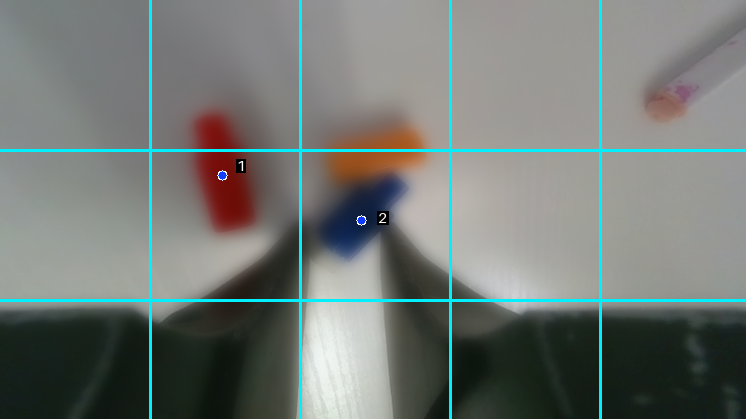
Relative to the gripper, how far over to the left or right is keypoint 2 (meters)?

Right by 0.006 m

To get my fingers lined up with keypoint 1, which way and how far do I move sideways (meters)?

Left by 0.034 m

